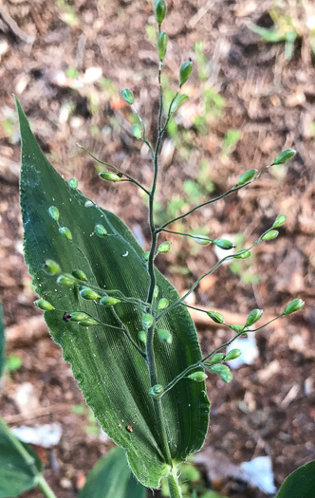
width of the leaf blade at pixel (107, 343) in scene ... 20mm
the leaf blade at pixel (107, 343) distance from lens ... 110mm
depth of the green seed at pixel (162, 45) ... 85mm
longest side of the leaf blade at pixel (107, 343) ... 64mm
